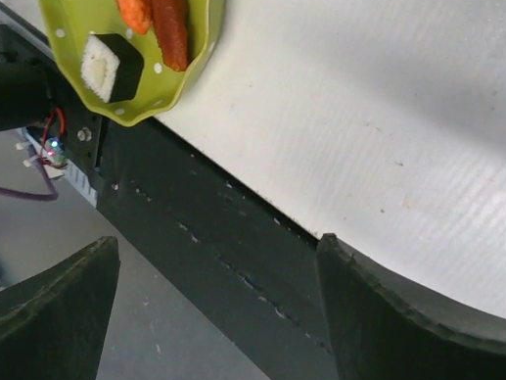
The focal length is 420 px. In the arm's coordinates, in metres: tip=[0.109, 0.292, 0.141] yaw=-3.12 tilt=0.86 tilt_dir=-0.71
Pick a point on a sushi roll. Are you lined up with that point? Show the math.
Sushi roll: at (113, 59)
Where the gripper would land, going straight down: (363, 166)
Offset right in the image: about -0.174 m
Offset up in the image: about 0.054 m
Image right, in the arm's axes = (cos(yaw), sin(yaw)) = (cos(-3.12), sin(-3.12)) = (-1.000, -0.022)
Image up, in the arm's axes = (-sin(yaw), cos(yaw)) = (0.022, -1.000)
Move = offset right * image right + offset up * image up = -0.174 * (-1.000, -0.022) + 0.054 * (0.022, -1.000) = (0.175, -0.050) m
Goal = tip + move = (0.109, 0.292) + (0.175, -0.050) = (0.284, 0.242) m
Distance to move = sqrt(0.175^2 + (-0.050)^2) = 0.182 m
Lined up (within 0.02 m)? 0.182 >= 0.02, so no
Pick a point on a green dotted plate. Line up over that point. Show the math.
Green dotted plate: at (78, 5)
Where the gripper would land, going straight down: (363, 166)
Offset right in the image: about -0.244 m
Offset up in the image: about 0.093 m
Image right, in the arm's axes = (cos(yaw), sin(yaw)) = (cos(-3.12), sin(-3.12)) = (-1.000, -0.022)
Image up, in the arm's axes = (-sin(yaw), cos(yaw)) = (0.022, -1.000)
Move = offset right * image right + offset up * image up = -0.244 * (-1.000, -0.022) + 0.093 * (0.022, -1.000) = (0.246, -0.088) m
Goal = tip + move = (0.109, 0.292) + (0.246, -0.088) = (0.355, 0.204) m
Distance to move = sqrt(0.246^2 + (-0.088)^2) = 0.261 m
Already lined up (within 0.02 m)? 0.261 >= 0.02, so no
